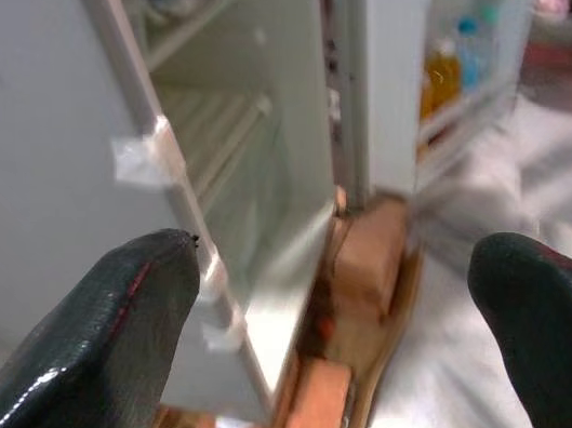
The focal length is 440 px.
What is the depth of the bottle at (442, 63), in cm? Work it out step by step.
Real span: about 10.2 cm
Endpoints: (438, 41), (449, 100)
Apparent span = sqrt((449 - 438)^2 + (100 - 41)^2) = 60 px
Depth = focal length * real span / apparent span = 440 * 10.2 / 60 = 74.8 cm
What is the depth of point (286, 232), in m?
0.778
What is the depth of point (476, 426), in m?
0.774
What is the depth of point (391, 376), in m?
0.840
